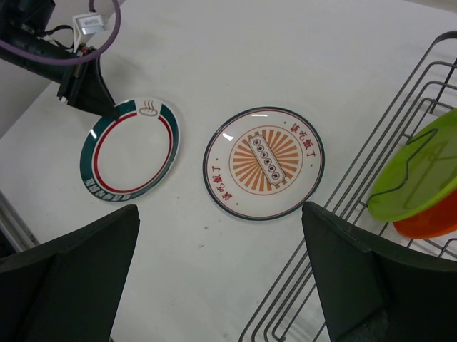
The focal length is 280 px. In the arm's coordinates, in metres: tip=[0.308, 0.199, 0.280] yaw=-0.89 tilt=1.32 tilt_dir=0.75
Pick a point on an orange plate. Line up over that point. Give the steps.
Orange plate: at (437, 221)
Spot straight below the gripper: (277, 264)
Offset right in the image ≈ 0.155 m
Offset up in the image ≈ 0.018 m
Image right, in the arm's axes = (cos(yaw), sin(yaw)) = (cos(-0.89), sin(-0.89)) = (0.629, -0.777)
Image up, in the arm's axes = (-sin(yaw), cos(yaw)) = (0.777, 0.629)
Move = offset right × image right + offset up × image up = 0.155 × (0.629, -0.777) + 0.018 × (0.777, 0.629) = (0.111, -0.109) m
Target = tip + move = (0.308, 0.199) + (0.111, -0.109) = (0.419, 0.090) m
Distance to move = √(0.111² + (-0.109)²) = 0.156 m
Already lined up (within 0.02 m)? 0.156 ≥ 0.02, so no
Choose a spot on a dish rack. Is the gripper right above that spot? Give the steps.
Dish rack: at (289, 313)
Spot straight below the gripper: (277, 264)
Offset right in the image ≈ 0.010 m
Offset up in the image ≈ -0.059 m
Image right, in the arm's axes = (cos(yaw), sin(yaw)) = (cos(-0.89), sin(-0.89)) = (0.629, -0.777)
Image up, in the arm's axes = (-sin(yaw), cos(yaw)) = (0.777, 0.629)
Move = offset right × image right + offset up × image up = 0.010 × (0.629, -0.777) + (-0.059) × (0.777, 0.629) = (-0.040, -0.045) m
Target = tip + move = (0.308, 0.199) + (-0.040, -0.045) = (0.268, 0.154) m
Distance to move = √((-0.040)² + (-0.045)²) = 0.060 m
Lined up (within 0.02 m)? 0.060 ≥ 0.02, so no
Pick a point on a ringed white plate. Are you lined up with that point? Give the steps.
Ringed white plate: at (264, 158)
Spot straight below the gripper: (277, 264)
Offset right in the image ≈ -0.007 m
Offset up in the image ≈ 0.152 m
Image right, in the arm's axes = (cos(yaw), sin(yaw)) = (cos(-0.89), sin(-0.89)) = (0.629, -0.777)
Image up, in the arm's axes = (-sin(yaw), cos(yaw)) = (0.777, 0.629)
Move = offset right × image right + offset up × image up = -0.007 × (0.629, -0.777) + 0.152 × (0.777, 0.629) = (0.114, 0.101) m
Target = tip + move = (0.308, 0.199) + (0.114, 0.101) = (0.422, 0.300) m
Distance to move = √(0.114² + 0.101²) = 0.152 m
Lined up (within 0.02 m)? 0.152 ≥ 0.02, so no
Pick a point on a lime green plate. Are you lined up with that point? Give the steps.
Lime green plate: at (419, 177)
Spot straight below the gripper: (277, 264)
Offset right in the image ≈ 0.157 m
Offset up in the image ≈ 0.066 m
Image right, in the arm's axes = (cos(yaw), sin(yaw)) = (cos(-0.89), sin(-0.89)) = (0.629, -0.777)
Image up, in the arm's axes = (-sin(yaw), cos(yaw)) = (0.777, 0.629)
Move = offset right × image right + offset up × image up = 0.157 × (0.629, -0.777) + 0.066 × (0.777, 0.629) = (0.150, -0.080) m
Target = tip + move = (0.308, 0.199) + (0.150, -0.080) = (0.458, 0.119) m
Distance to move = √(0.150² + (-0.080)²) = 0.170 m
Lined up (within 0.02 m)? 0.170 ≥ 0.02, so no
